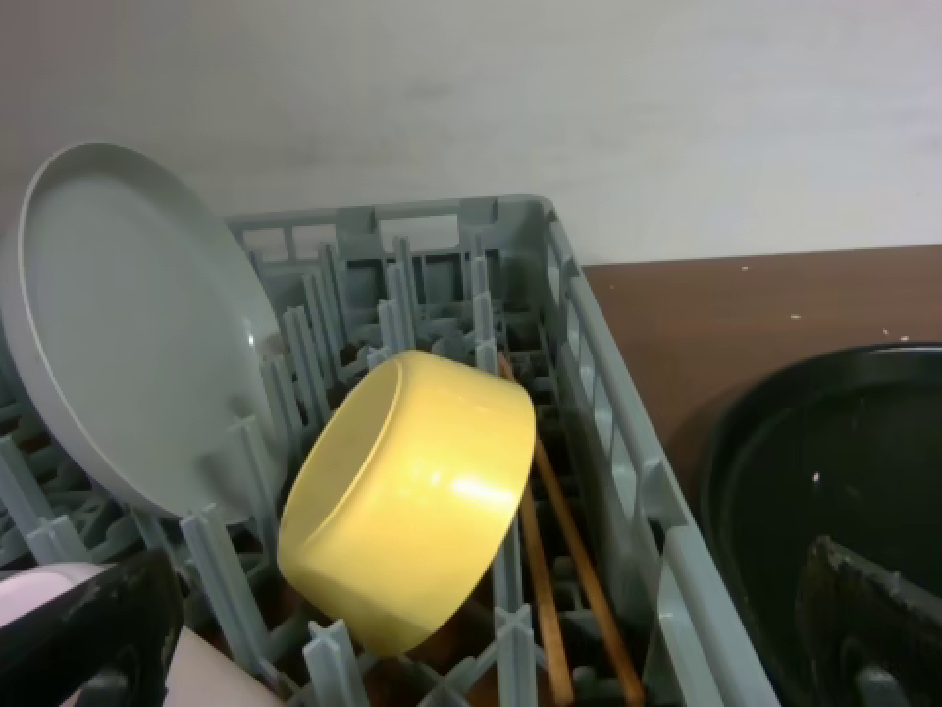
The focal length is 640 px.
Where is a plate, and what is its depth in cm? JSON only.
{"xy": [122, 336], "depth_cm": 28.6}
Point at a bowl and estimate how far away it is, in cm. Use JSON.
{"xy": [415, 489], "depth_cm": 19.7}
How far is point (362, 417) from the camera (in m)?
0.23
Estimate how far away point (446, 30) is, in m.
0.52
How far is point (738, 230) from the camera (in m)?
0.61
